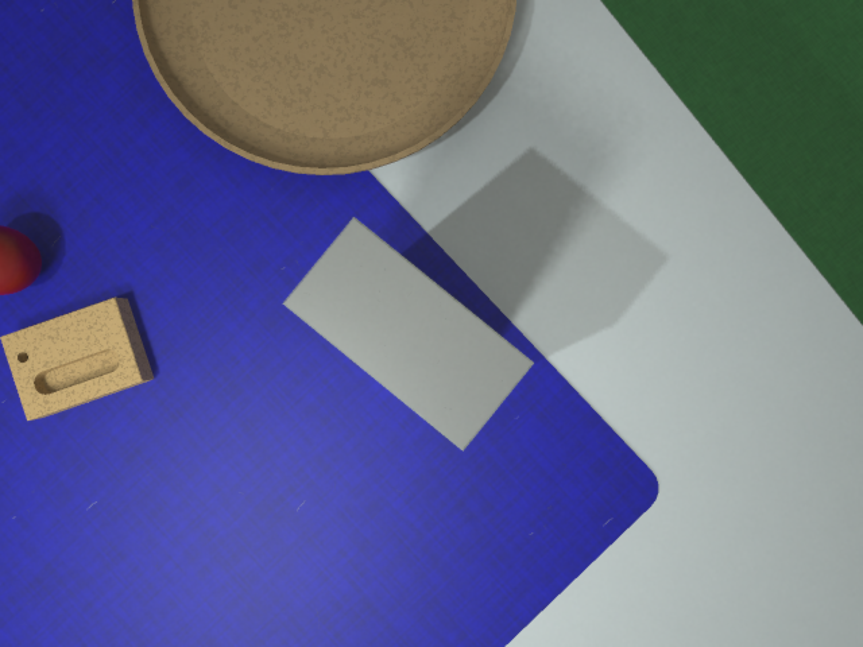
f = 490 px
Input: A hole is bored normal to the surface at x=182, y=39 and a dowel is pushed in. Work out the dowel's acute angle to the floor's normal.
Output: 17 degrees
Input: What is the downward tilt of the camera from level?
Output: 88 degrees
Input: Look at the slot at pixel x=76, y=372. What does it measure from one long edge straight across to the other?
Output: 0.6 in
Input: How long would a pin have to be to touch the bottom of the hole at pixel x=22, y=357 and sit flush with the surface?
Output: 0.3 in
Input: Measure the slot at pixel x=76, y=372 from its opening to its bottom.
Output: 0.3 in
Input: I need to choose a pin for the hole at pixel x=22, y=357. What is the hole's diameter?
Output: 0.3 in
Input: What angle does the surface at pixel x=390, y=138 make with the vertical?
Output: 71 degrees
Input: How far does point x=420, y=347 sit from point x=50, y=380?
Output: 10.7 in
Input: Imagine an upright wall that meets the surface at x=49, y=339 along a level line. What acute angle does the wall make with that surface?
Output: 90 degrees
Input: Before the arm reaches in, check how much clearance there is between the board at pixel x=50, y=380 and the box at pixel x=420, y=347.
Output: 5.1 in
